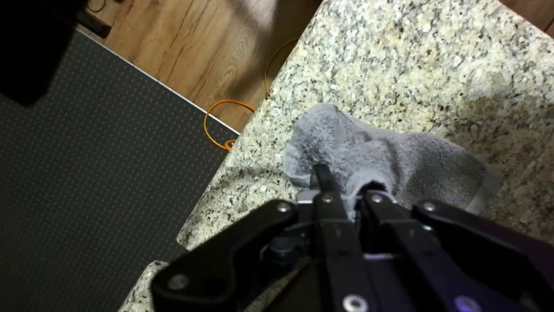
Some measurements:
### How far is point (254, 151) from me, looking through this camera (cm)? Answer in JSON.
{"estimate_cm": 43.1}

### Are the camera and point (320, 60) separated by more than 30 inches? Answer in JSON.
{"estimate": false}

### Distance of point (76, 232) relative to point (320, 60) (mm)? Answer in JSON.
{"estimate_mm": 1494}

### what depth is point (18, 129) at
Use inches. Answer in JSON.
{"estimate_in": 53.3}

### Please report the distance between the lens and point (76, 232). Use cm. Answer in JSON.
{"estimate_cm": 144.0}

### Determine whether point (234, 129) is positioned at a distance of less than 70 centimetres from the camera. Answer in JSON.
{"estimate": false}

